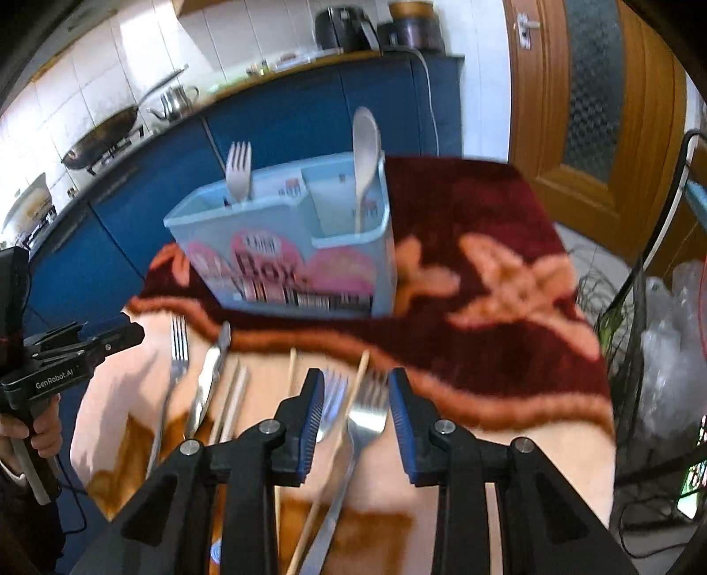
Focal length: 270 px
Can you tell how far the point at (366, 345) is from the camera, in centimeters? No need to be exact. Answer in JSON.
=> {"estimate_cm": 20}
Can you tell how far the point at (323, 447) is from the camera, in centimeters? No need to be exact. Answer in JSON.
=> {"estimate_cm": 16}
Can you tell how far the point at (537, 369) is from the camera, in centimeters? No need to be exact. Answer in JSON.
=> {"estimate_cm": 16}
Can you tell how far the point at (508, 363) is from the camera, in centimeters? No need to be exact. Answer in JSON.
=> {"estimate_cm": 17}
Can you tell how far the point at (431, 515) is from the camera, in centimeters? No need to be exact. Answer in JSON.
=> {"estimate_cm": 12}
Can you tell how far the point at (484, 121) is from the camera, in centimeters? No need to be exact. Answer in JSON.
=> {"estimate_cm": 106}
